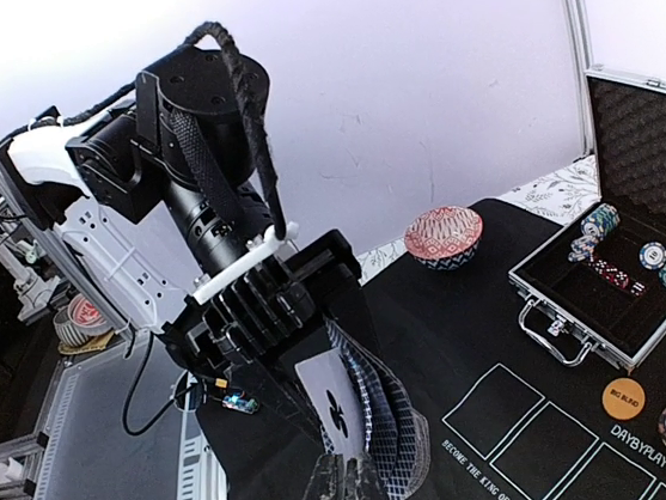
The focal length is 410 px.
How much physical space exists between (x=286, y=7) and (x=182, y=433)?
0.642 metres

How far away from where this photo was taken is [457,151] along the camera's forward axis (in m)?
0.687

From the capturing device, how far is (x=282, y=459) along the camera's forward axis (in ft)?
1.395

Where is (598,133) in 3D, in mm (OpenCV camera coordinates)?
(356, -160, 454)

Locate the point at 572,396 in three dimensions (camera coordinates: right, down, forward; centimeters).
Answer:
(25.4, 15.4, 36.2)

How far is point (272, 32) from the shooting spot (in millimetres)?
543

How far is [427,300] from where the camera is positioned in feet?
1.816

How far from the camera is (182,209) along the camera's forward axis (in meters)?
0.238

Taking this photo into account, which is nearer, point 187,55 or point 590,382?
point 187,55

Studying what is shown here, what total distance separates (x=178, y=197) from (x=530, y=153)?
0.680 metres

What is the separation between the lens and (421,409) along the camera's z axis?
431mm

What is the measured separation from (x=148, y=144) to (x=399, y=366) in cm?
39.2

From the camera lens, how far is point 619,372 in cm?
35.2

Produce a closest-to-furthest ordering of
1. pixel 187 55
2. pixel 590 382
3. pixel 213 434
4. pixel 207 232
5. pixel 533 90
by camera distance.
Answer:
pixel 187 55, pixel 207 232, pixel 590 382, pixel 213 434, pixel 533 90

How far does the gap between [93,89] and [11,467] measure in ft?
2.439

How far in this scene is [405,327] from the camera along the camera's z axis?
1.750 ft

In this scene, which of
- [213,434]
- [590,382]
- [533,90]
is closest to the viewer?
[590,382]

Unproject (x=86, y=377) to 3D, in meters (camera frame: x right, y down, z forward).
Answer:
(-0.532, 0.270, 0.739)

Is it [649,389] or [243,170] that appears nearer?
[243,170]

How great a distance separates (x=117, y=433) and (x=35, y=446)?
260mm

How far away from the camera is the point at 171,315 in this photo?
0.477 m

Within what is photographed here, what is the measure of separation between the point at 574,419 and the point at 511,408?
71 millimetres
